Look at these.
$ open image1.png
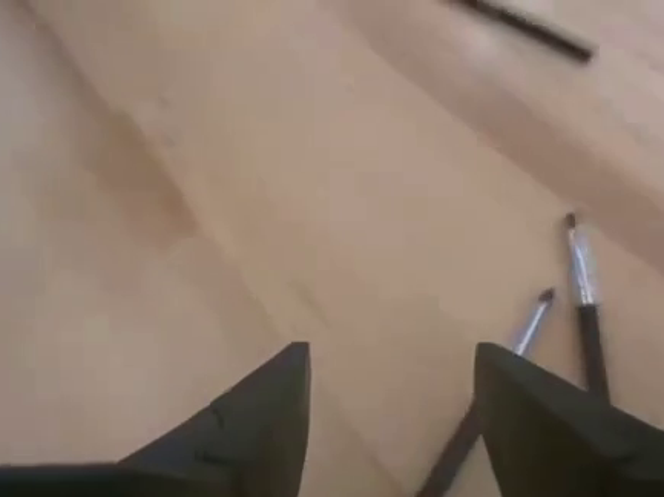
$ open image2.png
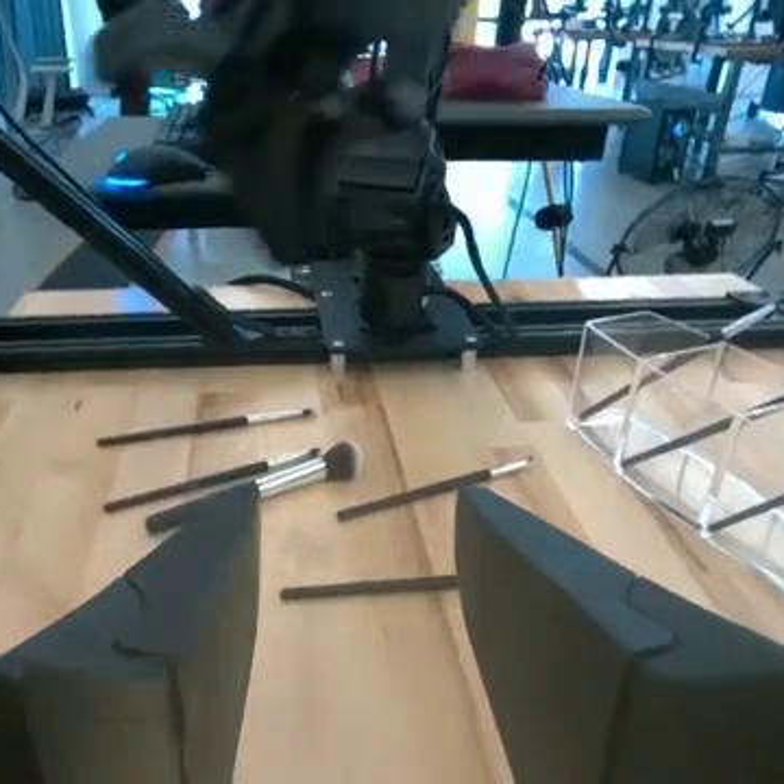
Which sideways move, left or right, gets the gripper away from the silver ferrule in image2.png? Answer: right
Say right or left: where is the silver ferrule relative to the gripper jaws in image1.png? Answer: right
